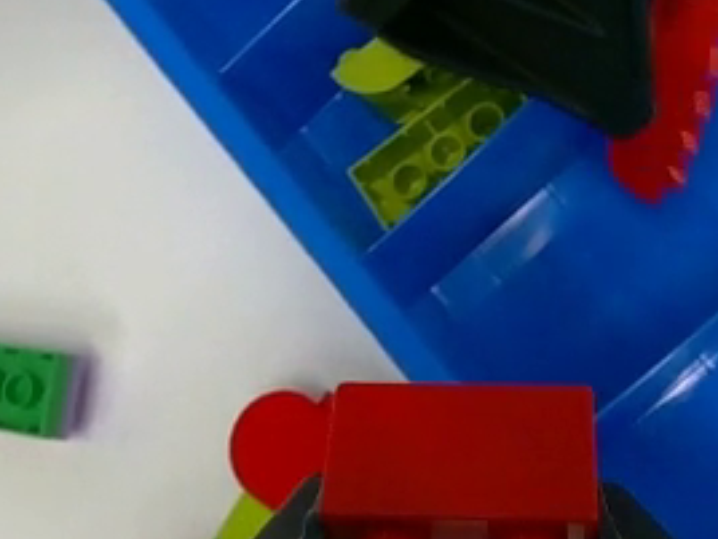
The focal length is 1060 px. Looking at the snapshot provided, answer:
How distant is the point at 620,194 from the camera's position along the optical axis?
35.2 centimetres

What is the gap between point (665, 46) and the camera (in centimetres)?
28.3

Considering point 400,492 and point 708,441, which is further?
point 708,441

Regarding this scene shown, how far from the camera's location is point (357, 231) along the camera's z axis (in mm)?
333

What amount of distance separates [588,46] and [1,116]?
29.6cm

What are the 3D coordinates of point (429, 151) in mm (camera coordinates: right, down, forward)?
(24, -39, 355)

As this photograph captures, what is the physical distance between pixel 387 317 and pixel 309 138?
0.128 m

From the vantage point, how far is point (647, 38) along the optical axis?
0.239 meters

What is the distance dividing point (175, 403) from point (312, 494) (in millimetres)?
279

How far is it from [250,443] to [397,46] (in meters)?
0.166

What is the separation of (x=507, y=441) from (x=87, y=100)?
36.1cm

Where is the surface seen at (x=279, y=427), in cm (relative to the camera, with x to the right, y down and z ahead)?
(-2.6, 5.3, 35.3)

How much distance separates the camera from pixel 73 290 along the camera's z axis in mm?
431

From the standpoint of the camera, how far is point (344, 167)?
0.388 metres

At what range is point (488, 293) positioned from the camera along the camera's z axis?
362mm

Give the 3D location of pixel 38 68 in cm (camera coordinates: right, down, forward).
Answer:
(-13.0, -8.2, 45.9)

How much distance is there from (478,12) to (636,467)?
0.165 metres

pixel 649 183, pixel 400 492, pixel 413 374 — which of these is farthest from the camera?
pixel 649 183

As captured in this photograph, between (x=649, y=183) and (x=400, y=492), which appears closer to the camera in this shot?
(x=400, y=492)

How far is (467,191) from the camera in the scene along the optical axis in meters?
0.327

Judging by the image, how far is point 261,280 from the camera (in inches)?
15.79

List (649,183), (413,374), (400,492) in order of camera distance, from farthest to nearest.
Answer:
(649,183)
(413,374)
(400,492)
